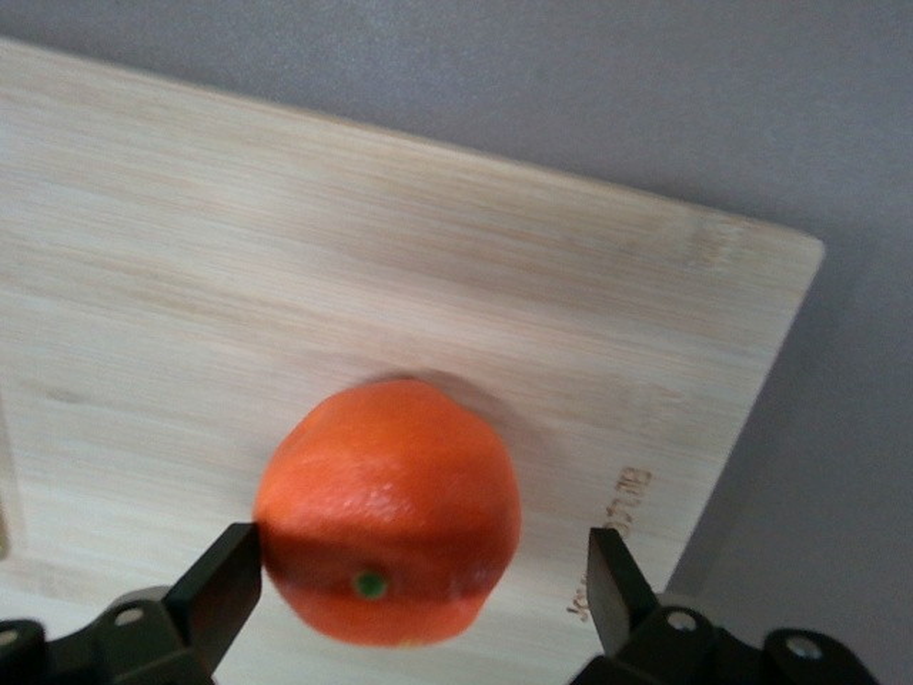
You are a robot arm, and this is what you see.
The breadth of the orange is about 7 cm.
